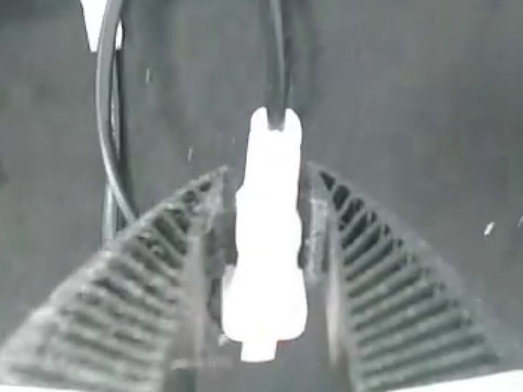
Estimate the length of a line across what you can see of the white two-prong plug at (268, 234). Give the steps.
True size: about 1.2 cm
Edges: (235, 234), (302, 234)
Size in pixels = 302 - 235 = 67 px
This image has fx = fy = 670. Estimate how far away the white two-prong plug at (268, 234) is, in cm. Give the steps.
Distance from the camera = focal length * true size / size in pixels = 670 * 1.2 / 67 = 12.0 cm
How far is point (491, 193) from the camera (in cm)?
23.0
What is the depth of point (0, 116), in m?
0.217
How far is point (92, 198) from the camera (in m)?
0.222
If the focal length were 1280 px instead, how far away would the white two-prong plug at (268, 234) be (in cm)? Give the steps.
Distance from the camera = focal length * true size / size in pixels = 1280 * 1.2 / 67 = 22.9 cm
